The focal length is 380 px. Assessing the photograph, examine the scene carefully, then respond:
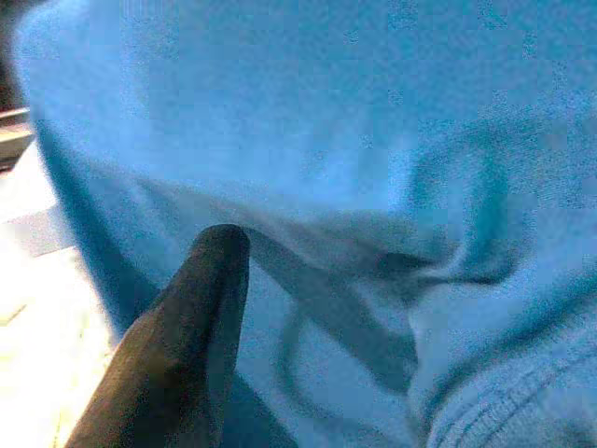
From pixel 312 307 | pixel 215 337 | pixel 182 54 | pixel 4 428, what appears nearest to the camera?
pixel 215 337

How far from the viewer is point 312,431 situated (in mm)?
124

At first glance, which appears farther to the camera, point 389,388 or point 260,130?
point 389,388

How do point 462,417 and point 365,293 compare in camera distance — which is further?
point 365,293

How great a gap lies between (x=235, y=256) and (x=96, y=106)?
0.062 metres

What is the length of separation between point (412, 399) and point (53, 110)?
12.4 cm

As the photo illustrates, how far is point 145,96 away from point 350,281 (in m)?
0.071

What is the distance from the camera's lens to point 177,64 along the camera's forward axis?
87 millimetres

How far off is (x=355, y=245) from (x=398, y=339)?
3.8 centimetres

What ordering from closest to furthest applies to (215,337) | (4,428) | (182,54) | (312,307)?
(215,337) → (182,54) → (312,307) → (4,428)

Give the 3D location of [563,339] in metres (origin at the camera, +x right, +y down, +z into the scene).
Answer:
(0.046, 0.021, 0.066)

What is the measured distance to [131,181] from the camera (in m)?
0.106

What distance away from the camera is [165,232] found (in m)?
0.110

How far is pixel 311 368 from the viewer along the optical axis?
120mm

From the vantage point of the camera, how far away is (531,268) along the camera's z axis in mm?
71

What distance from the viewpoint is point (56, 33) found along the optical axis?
0.099 m

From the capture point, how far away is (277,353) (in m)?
0.121

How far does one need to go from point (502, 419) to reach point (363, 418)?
66 millimetres

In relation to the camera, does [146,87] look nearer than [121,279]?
Yes

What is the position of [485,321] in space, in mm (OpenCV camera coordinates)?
(35, 19, 72)

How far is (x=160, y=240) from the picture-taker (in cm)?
11.2

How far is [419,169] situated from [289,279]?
52 millimetres

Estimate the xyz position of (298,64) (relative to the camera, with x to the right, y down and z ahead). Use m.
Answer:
(-0.001, -0.032, 0.078)
